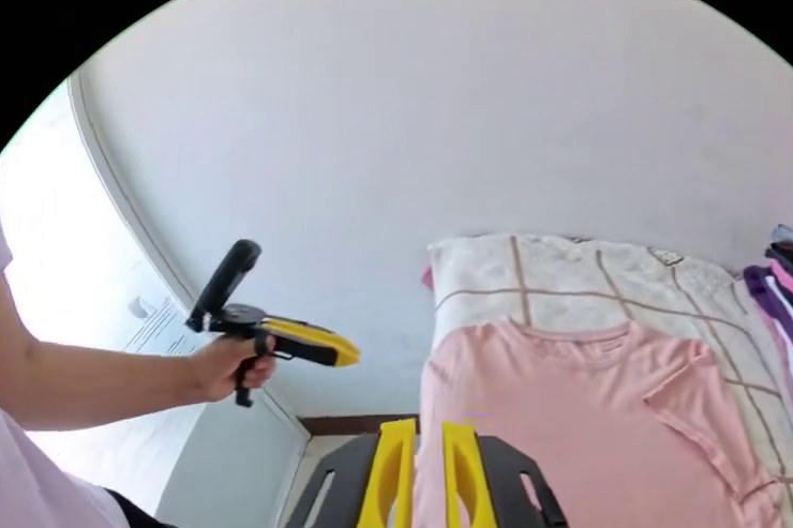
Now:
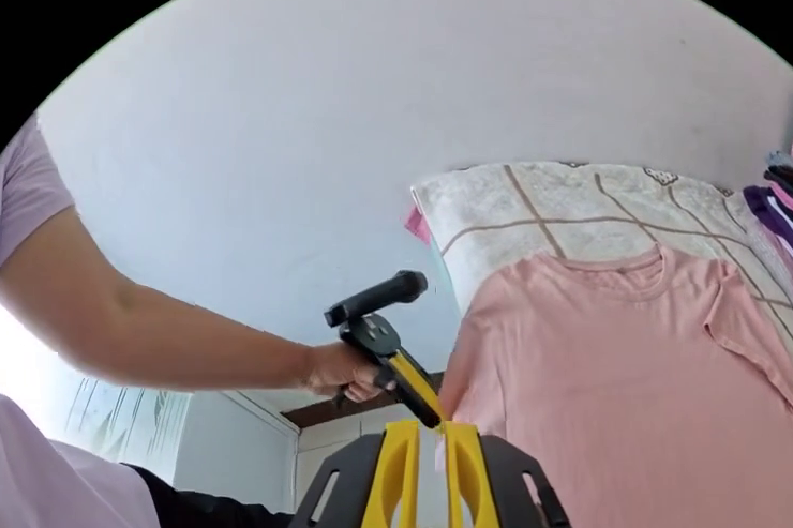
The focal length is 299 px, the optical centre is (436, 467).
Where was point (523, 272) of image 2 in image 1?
[485, 334]
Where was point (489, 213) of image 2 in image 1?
[482, 279]
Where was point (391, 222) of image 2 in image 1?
[408, 276]
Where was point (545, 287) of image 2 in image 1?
[497, 350]
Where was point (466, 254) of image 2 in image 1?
[448, 313]
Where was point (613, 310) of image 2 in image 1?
[552, 376]
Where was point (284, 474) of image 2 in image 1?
[283, 474]
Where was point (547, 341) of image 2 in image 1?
[476, 396]
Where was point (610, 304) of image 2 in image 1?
[551, 371]
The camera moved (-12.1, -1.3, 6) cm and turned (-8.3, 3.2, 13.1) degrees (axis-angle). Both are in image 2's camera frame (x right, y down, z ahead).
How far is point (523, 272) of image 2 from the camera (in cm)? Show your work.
In image 1: (485, 334)
Lens distortion: too large to triangulate
Depth ≈ 33.8 cm
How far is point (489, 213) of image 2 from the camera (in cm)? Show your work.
In image 1: (482, 279)
Lens distortion: too large to triangulate
Depth ≈ 39.1 cm
